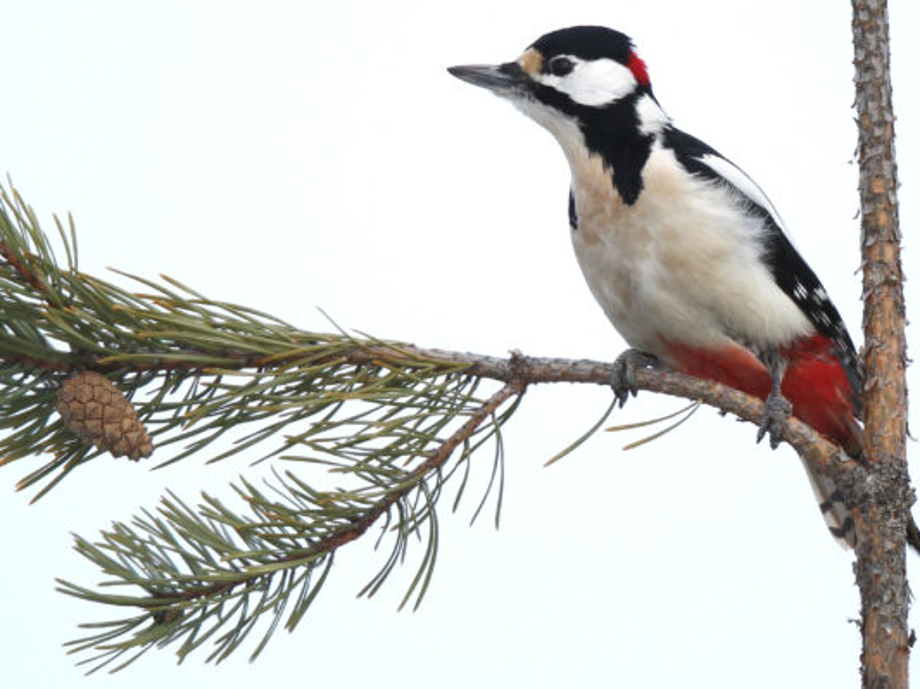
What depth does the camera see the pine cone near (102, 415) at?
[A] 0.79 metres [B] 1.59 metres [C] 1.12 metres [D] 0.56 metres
D

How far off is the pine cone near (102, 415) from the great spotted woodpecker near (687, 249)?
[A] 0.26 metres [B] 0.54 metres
A

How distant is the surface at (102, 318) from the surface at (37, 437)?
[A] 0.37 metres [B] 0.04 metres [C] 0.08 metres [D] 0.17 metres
B

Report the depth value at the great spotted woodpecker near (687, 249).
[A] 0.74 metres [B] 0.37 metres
A

